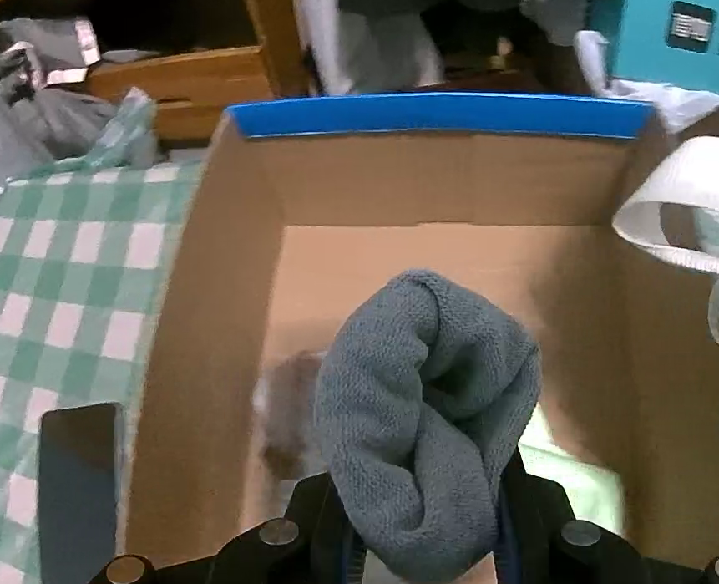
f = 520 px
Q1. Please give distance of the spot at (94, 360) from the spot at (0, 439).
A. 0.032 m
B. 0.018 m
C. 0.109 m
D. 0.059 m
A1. C

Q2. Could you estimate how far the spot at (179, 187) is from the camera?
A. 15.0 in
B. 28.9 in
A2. A

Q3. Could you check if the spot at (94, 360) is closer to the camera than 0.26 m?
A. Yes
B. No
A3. B

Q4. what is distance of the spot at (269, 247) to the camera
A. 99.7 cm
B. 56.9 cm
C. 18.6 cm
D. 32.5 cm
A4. D

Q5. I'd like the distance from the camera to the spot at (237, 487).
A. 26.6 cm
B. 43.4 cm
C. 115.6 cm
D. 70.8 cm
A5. A

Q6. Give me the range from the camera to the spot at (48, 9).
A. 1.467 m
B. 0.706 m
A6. B

